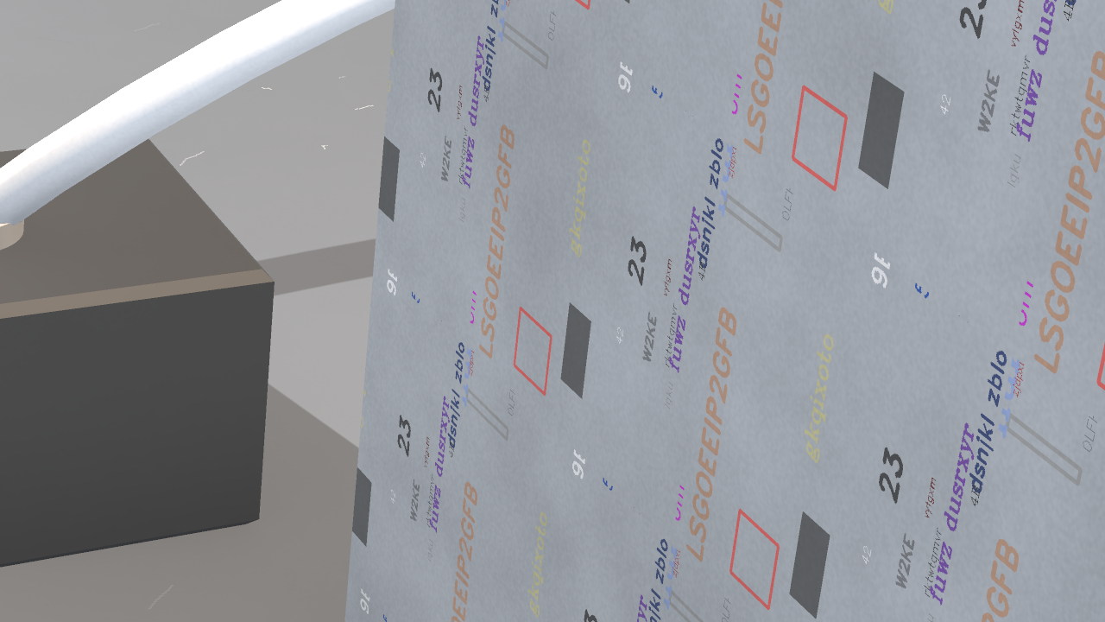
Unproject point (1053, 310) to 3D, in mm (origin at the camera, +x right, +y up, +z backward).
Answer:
(60, 0, -354)

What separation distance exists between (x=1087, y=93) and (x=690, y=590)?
124 mm

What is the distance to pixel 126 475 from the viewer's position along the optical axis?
22.74 inches

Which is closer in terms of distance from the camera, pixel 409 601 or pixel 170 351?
pixel 409 601

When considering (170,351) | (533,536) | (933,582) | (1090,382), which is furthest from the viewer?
(170,351)

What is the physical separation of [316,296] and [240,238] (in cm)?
3.4

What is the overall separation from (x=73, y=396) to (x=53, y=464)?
0.015 m

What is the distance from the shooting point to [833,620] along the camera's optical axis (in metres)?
0.406

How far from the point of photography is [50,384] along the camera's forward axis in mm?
560

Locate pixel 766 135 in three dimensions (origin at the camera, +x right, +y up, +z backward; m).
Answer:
(0.029, 0.024, -0.403)

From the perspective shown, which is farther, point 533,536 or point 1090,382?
point 533,536

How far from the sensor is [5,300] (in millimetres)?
551

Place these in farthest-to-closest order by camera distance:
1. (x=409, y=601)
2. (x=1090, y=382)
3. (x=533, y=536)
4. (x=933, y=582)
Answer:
1. (x=409, y=601)
2. (x=533, y=536)
3. (x=933, y=582)
4. (x=1090, y=382)

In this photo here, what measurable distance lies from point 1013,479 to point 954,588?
21 millimetres

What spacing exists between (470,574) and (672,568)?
0.068 m

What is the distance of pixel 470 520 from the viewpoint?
50.0 centimetres

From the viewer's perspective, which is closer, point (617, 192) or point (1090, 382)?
point (1090, 382)

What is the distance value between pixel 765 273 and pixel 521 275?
0.234 ft

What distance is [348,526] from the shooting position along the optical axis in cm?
60.2

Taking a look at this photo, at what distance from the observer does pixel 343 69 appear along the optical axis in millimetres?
815

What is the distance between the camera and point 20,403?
55.9 cm

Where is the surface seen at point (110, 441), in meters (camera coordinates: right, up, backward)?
(-0.086, -0.025, -0.572)

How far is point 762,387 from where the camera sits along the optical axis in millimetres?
413
